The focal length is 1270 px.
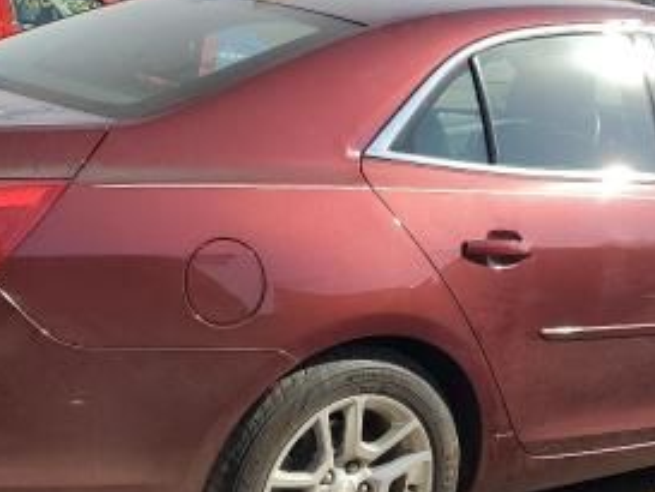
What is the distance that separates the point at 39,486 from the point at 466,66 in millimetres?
1525

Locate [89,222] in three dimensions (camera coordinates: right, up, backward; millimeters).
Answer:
(-497, 49, -2685)

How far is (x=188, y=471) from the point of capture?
282 cm

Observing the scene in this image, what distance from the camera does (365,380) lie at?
9.84 feet

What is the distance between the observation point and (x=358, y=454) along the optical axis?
3074mm

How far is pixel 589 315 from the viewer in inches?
134

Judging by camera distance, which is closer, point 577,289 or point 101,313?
point 101,313

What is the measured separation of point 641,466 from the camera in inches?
148

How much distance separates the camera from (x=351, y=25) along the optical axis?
3328 mm

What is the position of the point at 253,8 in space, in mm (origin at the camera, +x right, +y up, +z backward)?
(-210, 675, -3658)

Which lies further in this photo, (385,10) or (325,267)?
(385,10)

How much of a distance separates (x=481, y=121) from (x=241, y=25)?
71cm

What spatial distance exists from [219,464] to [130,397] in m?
0.28

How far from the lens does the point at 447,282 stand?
310 centimetres

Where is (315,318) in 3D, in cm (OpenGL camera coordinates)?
(-3, -16, -286)

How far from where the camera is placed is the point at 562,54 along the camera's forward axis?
3.60 m

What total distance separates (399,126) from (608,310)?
2.65ft

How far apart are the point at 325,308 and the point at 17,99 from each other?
0.94m

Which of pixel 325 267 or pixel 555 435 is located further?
pixel 555 435

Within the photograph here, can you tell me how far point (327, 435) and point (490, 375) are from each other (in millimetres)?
491

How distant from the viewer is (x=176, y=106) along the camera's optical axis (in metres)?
2.92
